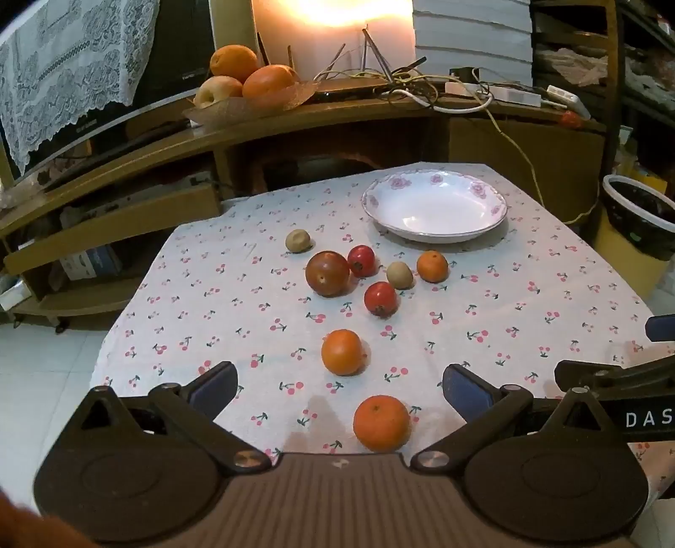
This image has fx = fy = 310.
width of the dark brownish tomato?
Answer: Approx. 1.7 inches.
Which is farther from the spot the photo was taken from, the table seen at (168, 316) or the cherry-print tablecloth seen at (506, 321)?
Answer: The table.
Figure out whether the dark brownish tomato or the white flowered plate is nearer the camera.
Answer: The dark brownish tomato.
